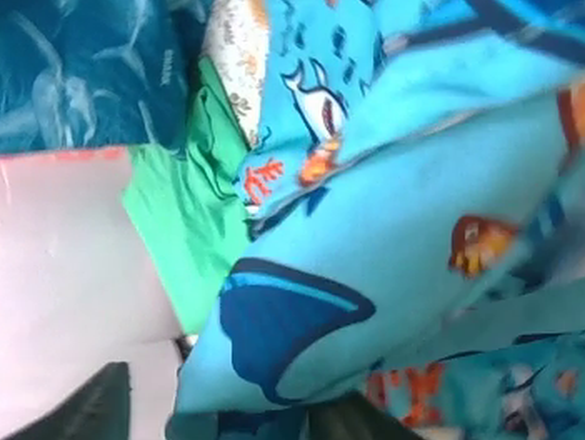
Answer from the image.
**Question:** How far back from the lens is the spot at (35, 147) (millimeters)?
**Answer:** 457

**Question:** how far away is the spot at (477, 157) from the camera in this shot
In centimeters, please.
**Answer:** 9.7

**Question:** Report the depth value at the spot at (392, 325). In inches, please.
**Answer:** 4.1

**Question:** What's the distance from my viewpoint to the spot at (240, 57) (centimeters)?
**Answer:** 50.1

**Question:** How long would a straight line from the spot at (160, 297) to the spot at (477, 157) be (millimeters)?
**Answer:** 779

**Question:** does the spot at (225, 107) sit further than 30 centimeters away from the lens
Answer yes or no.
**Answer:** Yes

